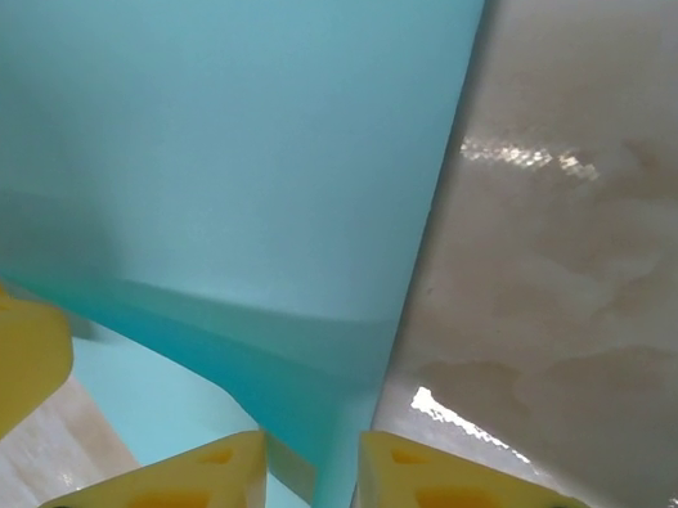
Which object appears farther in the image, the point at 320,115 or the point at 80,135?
the point at 80,135

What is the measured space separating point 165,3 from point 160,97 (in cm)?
2.1

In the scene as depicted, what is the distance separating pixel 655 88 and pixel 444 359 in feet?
0.19

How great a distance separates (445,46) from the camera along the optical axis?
0.295ft

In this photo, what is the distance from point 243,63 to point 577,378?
0.296ft

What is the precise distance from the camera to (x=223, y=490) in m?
0.07

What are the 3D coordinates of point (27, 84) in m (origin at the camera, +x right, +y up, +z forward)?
(-0.091, 0.050, 0.143)

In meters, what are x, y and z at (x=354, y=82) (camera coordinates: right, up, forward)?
(0.003, 0.033, 0.098)

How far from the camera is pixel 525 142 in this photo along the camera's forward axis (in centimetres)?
8.7

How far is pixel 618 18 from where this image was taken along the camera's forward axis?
7.8 centimetres

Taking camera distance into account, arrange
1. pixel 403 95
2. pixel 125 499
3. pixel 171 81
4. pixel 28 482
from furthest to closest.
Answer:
1. pixel 28 482
2. pixel 171 81
3. pixel 403 95
4. pixel 125 499

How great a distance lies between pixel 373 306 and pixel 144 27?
0.281ft

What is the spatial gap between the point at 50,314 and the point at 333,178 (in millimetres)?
64

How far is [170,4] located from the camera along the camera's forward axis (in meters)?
0.11

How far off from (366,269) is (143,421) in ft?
0.32

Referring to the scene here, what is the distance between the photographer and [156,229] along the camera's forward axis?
12.9cm

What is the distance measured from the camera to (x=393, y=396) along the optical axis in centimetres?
10.9

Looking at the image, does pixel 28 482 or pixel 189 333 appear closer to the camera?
pixel 189 333

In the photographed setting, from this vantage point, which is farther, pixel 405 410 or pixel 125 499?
pixel 405 410

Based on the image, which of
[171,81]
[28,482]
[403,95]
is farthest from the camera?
[28,482]

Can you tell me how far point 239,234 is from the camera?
0.12 meters

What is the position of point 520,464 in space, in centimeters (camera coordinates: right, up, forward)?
(3.5, -4.1, 9.8)

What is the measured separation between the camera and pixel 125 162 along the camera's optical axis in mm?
129
